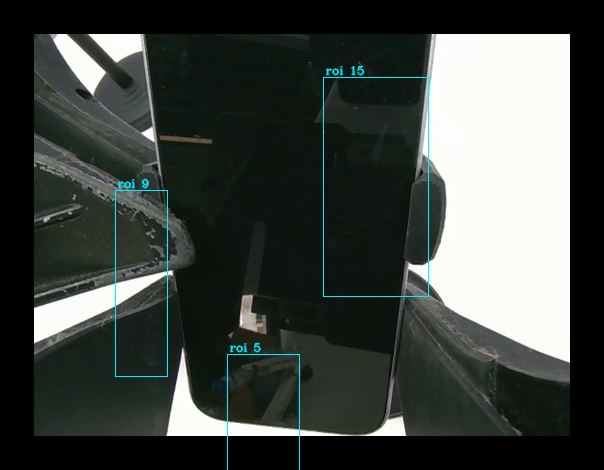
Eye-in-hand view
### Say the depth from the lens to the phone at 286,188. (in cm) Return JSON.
{"estimate_cm": 11.0}

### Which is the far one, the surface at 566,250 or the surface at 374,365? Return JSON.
{"estimate": "surface at 566,250"}

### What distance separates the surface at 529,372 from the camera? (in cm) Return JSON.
{"estimate_cm": 6.9}

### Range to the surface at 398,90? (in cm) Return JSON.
{"estimate_cm": 9.9}

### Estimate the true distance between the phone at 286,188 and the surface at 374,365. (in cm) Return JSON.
{"estimate_cm": 6.3}

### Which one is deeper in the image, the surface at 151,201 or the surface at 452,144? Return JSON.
{"estimate": "surface at 452,144"}

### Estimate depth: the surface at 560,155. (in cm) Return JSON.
{"estimate_cm": 31.2}

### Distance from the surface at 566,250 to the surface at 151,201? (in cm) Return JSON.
{"estimate_cm": 28.6}

